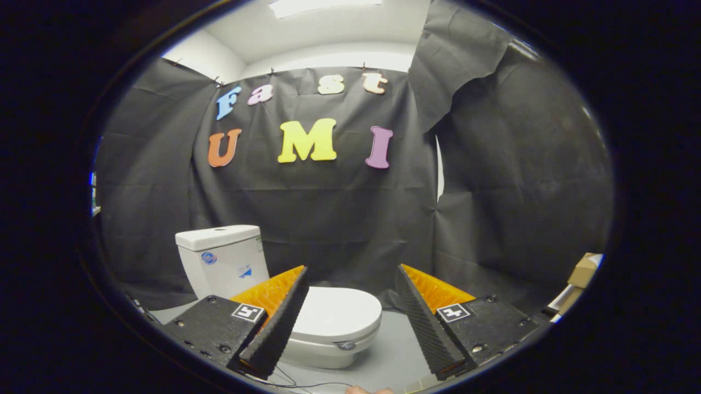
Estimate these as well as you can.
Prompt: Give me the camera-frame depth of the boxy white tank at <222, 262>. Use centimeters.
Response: 41.4 centimeters

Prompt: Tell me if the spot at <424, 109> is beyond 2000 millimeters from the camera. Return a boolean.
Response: False

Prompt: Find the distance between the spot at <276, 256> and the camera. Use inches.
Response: 46.2 inches

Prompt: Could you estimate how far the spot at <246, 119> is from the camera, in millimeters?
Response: 1084 millimeters

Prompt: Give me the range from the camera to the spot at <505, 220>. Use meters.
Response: 0.452 meters

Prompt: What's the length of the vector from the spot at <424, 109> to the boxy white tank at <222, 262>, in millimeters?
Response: 1338 millimeters

